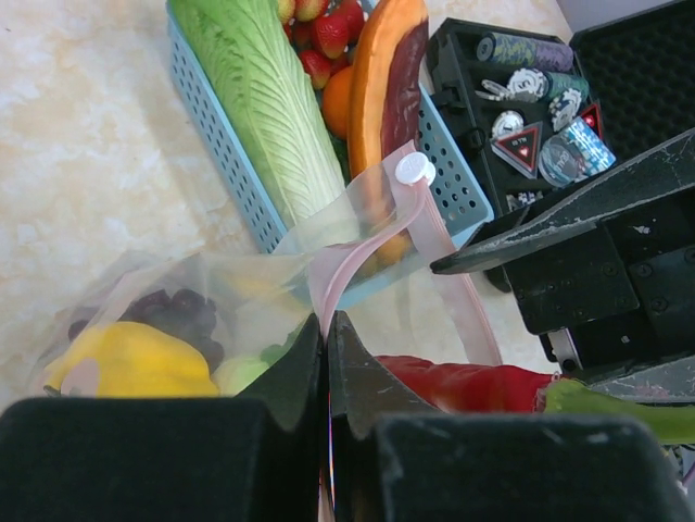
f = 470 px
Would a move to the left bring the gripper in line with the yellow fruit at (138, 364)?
Yep

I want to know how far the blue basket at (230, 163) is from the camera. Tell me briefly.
Roughly 408 mm from the viewpoint.

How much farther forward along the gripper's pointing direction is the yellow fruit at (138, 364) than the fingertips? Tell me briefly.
34 mm from the fingertips.

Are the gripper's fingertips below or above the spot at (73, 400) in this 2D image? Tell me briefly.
In the 2D image, the gripper's fingertips are above the spot at (73, 400).

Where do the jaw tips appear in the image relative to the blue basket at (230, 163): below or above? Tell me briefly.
The jaw tips appear below the blue basket at (230, 163) in the image.

